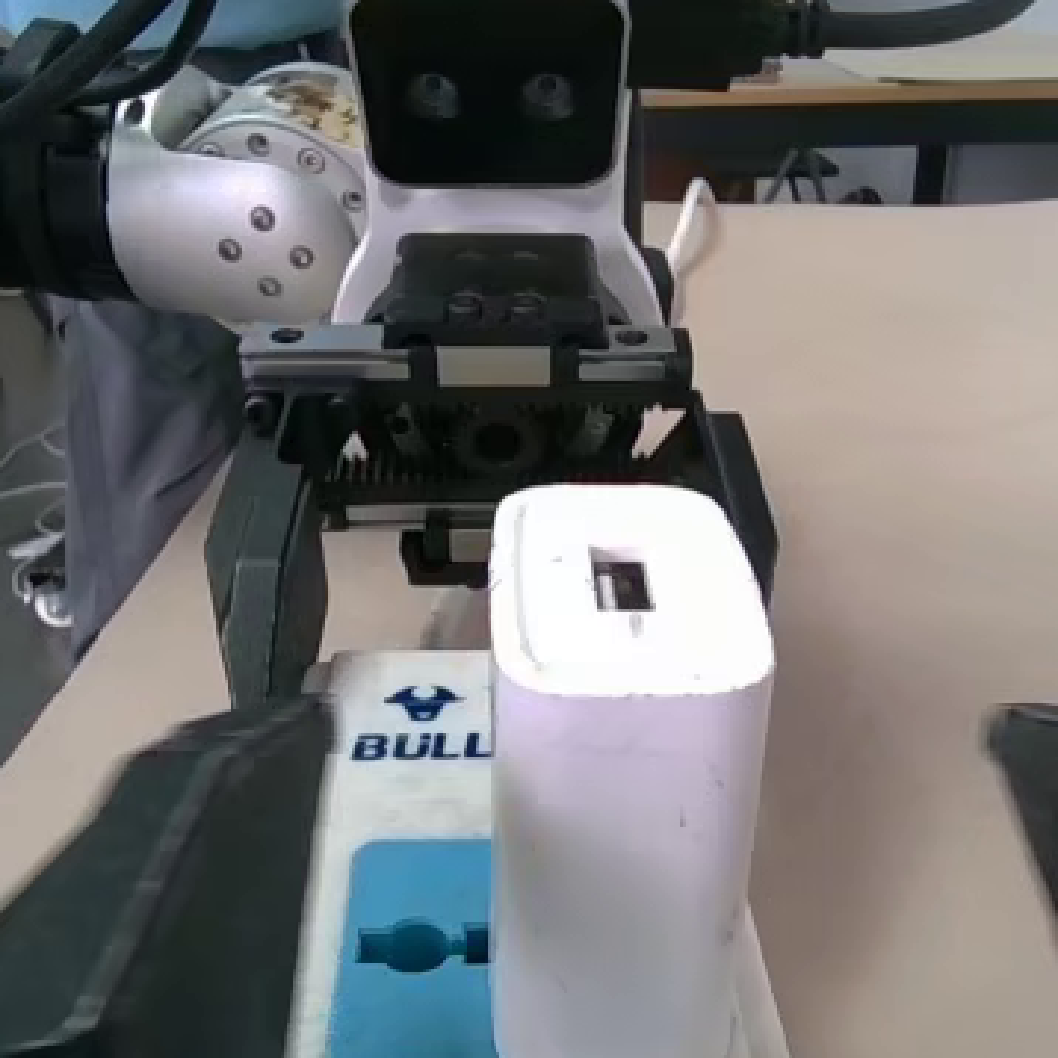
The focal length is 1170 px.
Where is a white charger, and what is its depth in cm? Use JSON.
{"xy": [633, 651], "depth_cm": 9.8}
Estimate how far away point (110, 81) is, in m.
0.260
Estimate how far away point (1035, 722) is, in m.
0.102
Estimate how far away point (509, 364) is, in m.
0.192
